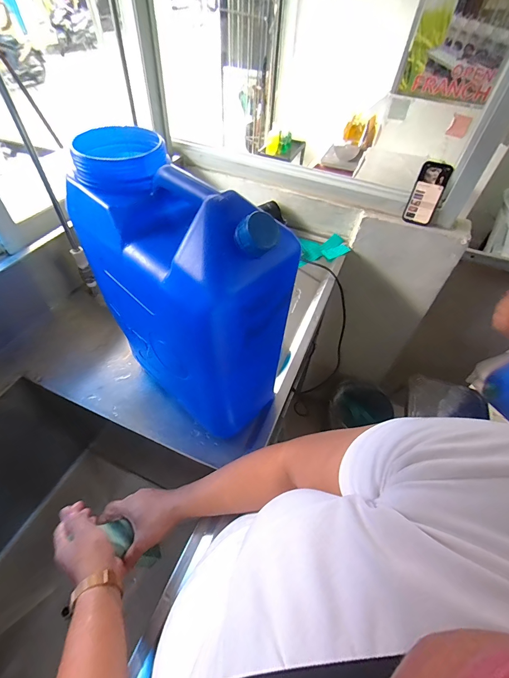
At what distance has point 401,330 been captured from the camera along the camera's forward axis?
1.173 m

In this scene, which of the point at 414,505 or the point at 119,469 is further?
the point at 119,469

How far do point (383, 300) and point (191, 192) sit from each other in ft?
3.063

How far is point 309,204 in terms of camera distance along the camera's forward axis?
0.973 meters

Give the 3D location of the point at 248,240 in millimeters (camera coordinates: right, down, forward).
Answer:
(-6, -93, 299)

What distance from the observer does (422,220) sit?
0.875 m

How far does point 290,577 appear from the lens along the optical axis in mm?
220

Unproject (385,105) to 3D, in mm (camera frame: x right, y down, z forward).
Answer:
(580, -1033, 1402)

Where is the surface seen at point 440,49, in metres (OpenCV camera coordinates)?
(0.691, -1.079, 1.179)

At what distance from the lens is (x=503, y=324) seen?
72.9 centimetres

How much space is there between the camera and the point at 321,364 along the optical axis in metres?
1.556

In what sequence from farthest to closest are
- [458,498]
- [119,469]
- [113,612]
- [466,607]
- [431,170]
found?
[119,469] > [431,170] > [113,612] > [458,498] > [466,607]

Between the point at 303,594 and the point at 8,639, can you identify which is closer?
the point at 303,594

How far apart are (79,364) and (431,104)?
5.339 feet

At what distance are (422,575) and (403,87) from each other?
1738 millimetres

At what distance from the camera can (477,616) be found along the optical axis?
145 millimetres

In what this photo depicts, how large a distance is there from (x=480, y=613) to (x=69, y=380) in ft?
2.309

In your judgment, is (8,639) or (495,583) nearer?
(495,583)

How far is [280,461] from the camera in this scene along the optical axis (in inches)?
15.92

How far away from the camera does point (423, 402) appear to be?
3.913ft

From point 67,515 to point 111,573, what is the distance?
0.390 feet

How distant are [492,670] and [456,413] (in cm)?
132.0

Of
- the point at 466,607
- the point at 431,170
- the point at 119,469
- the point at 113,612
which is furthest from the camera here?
the point at 119,469
